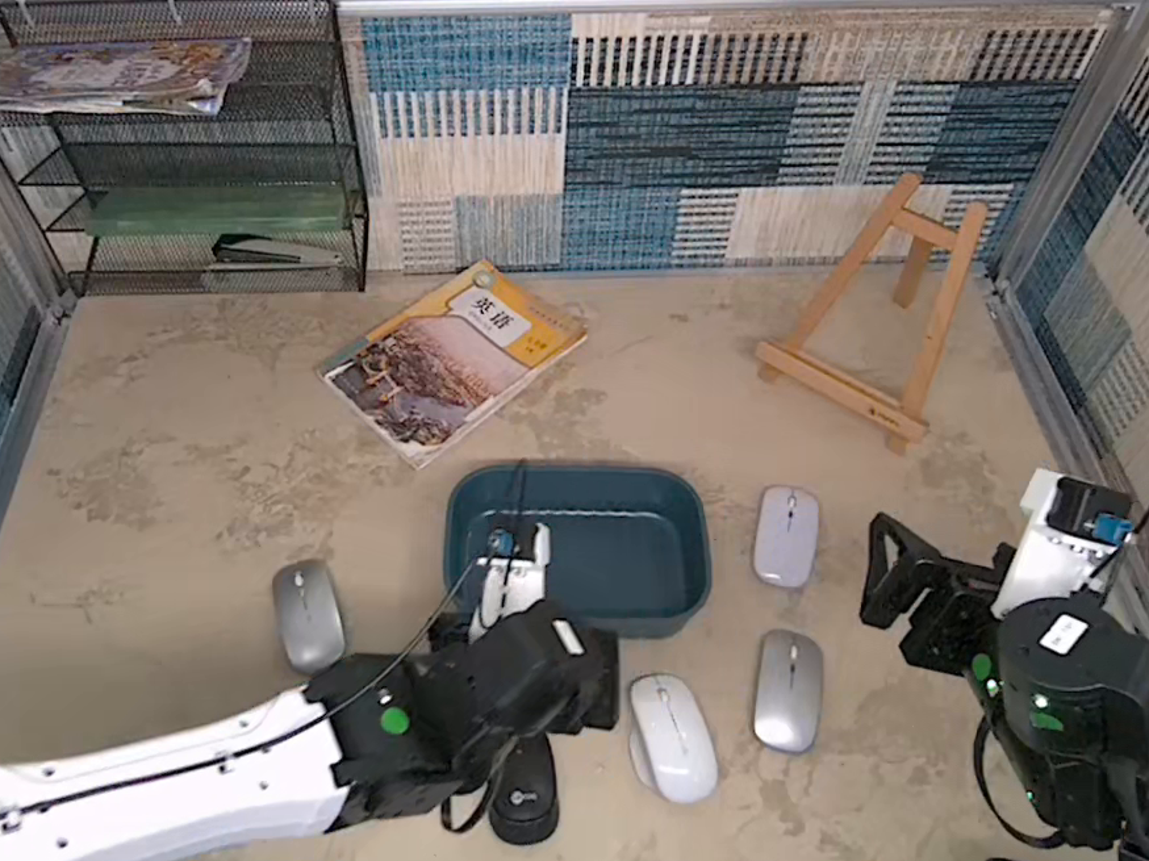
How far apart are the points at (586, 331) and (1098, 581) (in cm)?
65.5
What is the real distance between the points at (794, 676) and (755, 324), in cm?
44.6
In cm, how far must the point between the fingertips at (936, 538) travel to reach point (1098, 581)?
13.8
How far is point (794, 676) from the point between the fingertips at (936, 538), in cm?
25.5
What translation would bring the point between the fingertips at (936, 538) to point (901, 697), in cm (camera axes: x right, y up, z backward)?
6.2, -17.8, -21.2
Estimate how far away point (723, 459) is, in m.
1.05
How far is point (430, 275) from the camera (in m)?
1.25
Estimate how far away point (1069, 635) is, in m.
0.49
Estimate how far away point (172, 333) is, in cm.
118.2
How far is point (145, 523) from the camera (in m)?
1.02
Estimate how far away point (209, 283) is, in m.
1.09
